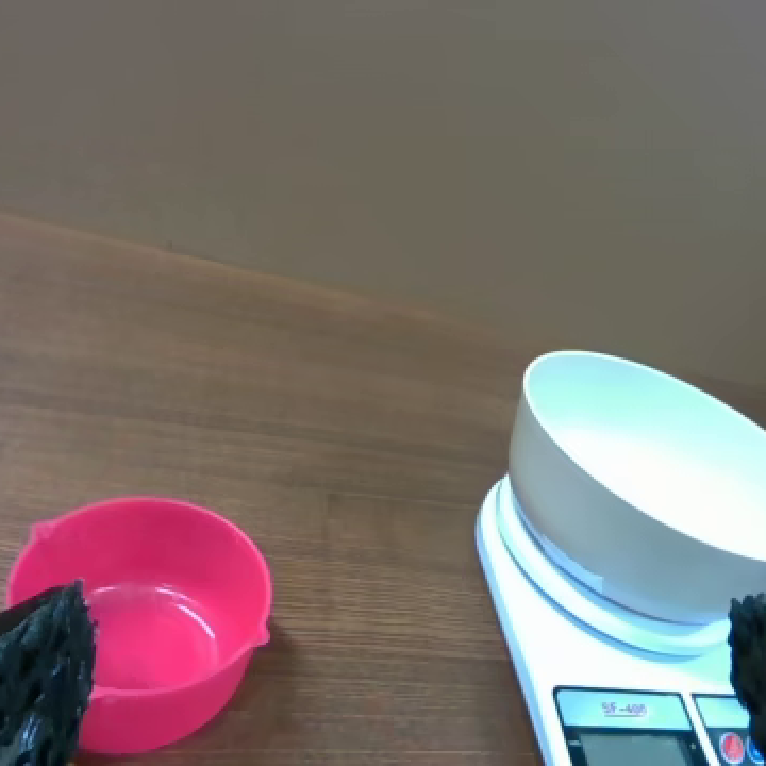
Question: Robot: what's my move to the white scale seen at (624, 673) in my own frame, on all axes, in centimetres? Use signs: + is right and down and forward.
Answer: [8.9, 18.3, 15.2]

Question: How far apart are the fingertips and the white bowl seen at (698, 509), in centimetres?
Answer: 35.6

Question: Measure the gap from the fingertips to the pink scoop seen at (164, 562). Answer in centimetres.
Answer: 22.1

